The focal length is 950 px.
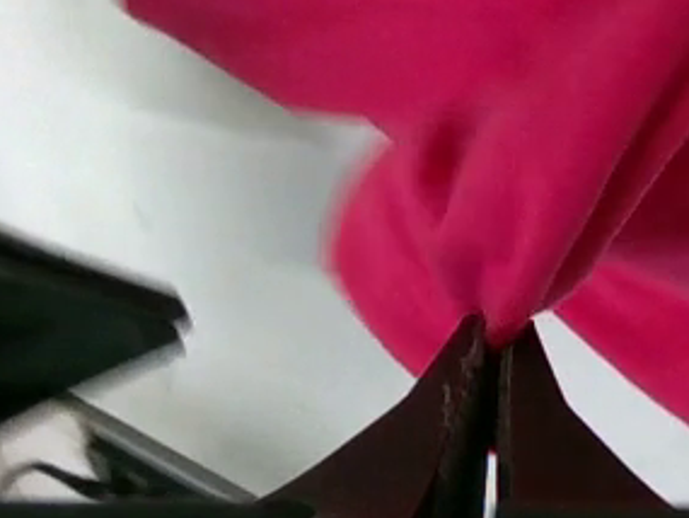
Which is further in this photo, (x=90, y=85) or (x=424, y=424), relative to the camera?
(x=90, y=85)

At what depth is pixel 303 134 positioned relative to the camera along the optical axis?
35.3cm

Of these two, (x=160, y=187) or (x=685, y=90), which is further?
(x=160, y=187)

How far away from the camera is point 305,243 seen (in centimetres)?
38.6

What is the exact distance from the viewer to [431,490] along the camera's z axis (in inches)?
3.31

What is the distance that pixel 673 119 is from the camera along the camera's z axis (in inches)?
7.39

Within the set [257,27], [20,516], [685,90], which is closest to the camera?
[20,516]

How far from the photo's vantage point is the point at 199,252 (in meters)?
0.456

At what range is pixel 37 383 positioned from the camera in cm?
29.9

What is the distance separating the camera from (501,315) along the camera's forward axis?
0.471 ft

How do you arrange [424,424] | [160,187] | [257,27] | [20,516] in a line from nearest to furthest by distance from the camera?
[20,516], [424,424], [257,27], [160,187]

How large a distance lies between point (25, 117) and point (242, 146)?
0.190m

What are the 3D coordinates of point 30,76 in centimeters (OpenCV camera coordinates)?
(-15.1, -9.0, 50.0)

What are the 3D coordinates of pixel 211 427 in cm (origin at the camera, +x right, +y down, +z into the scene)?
(-6.9, 9.1, 54.4)

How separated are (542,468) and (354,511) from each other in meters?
0.019

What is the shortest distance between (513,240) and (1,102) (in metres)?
0.449

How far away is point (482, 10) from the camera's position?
9.85 inches

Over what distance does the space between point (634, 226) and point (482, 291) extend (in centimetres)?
9.0

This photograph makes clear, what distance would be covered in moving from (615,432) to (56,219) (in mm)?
365

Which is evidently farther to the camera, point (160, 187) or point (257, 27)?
point (160, 187)

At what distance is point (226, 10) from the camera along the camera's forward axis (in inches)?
12.80

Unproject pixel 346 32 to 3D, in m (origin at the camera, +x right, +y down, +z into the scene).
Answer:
(0.001, -0.068, 0.290)

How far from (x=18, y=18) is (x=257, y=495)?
272 millimetres
